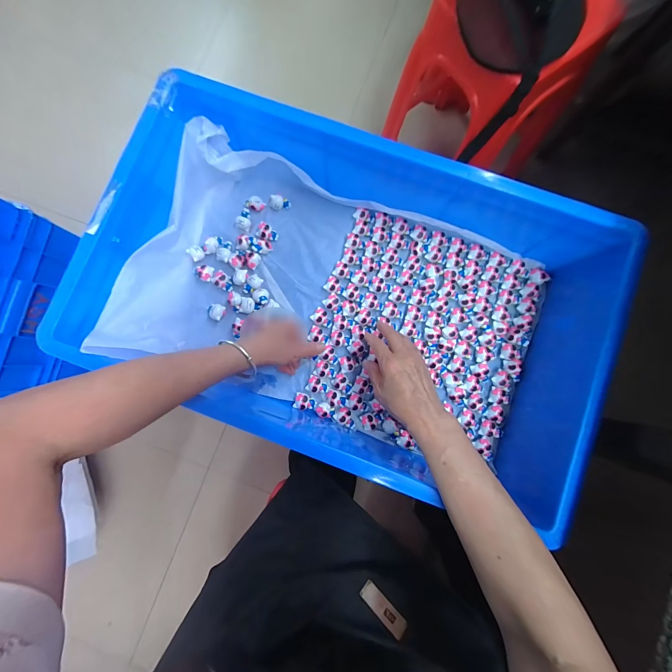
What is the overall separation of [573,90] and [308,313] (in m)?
0.975

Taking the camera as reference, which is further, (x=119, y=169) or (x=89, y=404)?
(x=119, y=169)

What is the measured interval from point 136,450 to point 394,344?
1.019 m

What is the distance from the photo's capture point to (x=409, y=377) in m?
0.340

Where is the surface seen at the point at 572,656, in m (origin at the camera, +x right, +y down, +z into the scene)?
(0.170, 0.231, 0.206)

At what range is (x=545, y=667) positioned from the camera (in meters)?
0.213

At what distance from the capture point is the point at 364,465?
1.059 ft

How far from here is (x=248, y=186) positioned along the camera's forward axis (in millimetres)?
495

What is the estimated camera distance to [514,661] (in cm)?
23.4

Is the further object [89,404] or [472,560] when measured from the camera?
[472,560]

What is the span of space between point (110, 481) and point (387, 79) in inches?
70.66

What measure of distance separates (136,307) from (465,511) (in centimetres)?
48.5

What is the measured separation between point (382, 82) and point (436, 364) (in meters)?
1.270

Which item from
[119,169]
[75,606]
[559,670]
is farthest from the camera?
[75,606]

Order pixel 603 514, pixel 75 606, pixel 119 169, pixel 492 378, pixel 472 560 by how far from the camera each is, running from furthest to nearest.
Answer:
pixel 75 606, pixel 603 514, pixel 492 378, pixel 119 169, pixel 472 560

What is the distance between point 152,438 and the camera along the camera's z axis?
0.953 m

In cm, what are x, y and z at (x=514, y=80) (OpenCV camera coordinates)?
(34.0, -48.8, 54.6)

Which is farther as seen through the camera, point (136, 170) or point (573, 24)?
point (573, 24)

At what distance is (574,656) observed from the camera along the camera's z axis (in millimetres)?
206

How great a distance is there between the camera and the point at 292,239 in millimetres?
493

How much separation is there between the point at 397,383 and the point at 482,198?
401mm

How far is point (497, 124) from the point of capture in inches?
23.92

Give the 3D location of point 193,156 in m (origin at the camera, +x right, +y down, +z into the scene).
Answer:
(-0.218, -0.275, 0.436)
